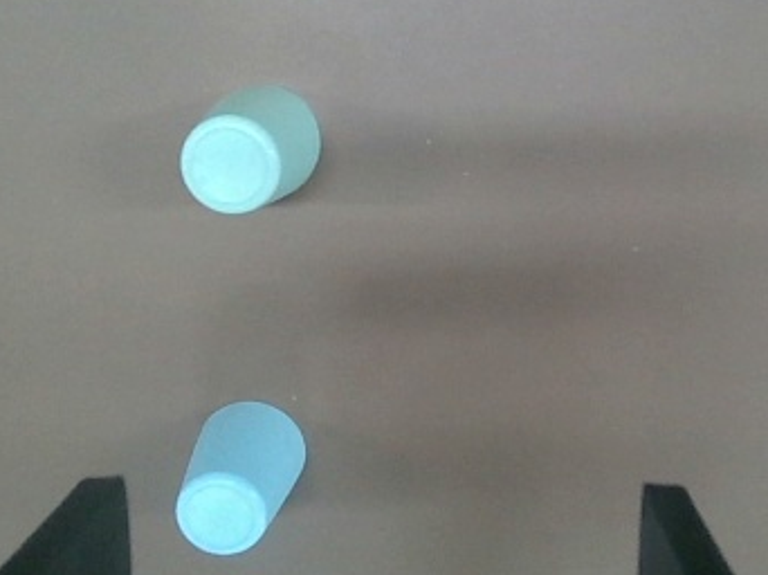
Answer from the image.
Prompt: Suppose you drive the end effector forward by 80 centimeters. Would you still come up short of the blue cup located at (248, 463)?
(A) No (B) Yes
Response: A

Prompt: Sideways move to line up with the blue cup located at (248, 463), please.
(A) 11.2 centimeters to the left (B) 11.2 centimeters to the right
Response: A

